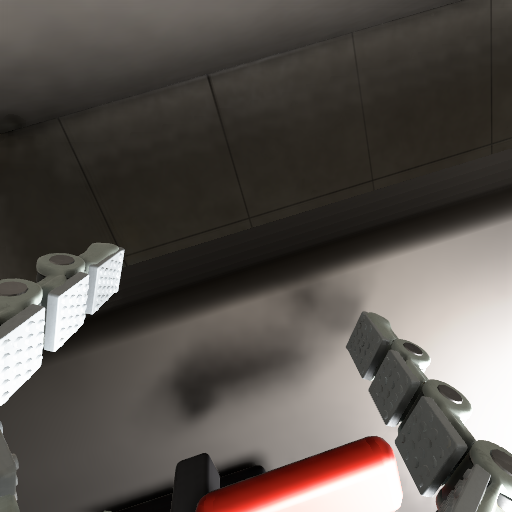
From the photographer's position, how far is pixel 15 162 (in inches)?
31.71

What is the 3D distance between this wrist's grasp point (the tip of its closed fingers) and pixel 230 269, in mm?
21

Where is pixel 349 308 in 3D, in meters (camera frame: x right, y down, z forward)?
(0.050, 0.028, 0.162)

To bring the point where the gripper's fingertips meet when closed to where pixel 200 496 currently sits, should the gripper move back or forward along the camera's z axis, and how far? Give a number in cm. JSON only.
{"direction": "back", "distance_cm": 2.0}

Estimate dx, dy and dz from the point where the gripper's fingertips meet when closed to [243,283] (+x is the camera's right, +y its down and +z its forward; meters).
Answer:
(0.000, -0.008, 0.006)

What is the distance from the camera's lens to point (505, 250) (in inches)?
6.42

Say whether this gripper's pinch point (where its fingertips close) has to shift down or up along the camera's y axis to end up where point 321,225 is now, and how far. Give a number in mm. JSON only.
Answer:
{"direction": "up", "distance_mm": 40}

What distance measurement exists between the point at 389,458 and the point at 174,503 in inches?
3.55

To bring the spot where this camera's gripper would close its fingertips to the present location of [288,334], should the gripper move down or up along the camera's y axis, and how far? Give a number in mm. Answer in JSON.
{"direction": "down", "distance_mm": 20}

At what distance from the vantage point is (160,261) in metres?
0.213

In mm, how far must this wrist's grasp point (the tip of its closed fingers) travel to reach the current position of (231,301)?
8

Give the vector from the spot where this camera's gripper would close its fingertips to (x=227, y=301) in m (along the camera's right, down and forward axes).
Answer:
(-0.008, 0.001, 0.005)

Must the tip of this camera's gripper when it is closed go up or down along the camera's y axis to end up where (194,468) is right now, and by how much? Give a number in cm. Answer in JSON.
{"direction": "down", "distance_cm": 7.6}

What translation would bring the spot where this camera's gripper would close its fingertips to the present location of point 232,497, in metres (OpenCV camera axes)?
(-0.002, 0.070, -0.032)

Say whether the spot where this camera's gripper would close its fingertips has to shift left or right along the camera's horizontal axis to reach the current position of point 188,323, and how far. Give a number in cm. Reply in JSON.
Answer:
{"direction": "left", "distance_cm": 2.7}

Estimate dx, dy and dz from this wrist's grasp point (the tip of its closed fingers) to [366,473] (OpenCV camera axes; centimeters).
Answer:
(4.8, 6.0, -3.4)

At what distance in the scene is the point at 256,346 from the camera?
16.2 cm

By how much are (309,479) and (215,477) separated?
54 mm

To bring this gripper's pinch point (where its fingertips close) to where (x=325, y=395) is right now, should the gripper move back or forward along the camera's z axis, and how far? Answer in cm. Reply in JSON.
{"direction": "forward", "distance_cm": 3.1}
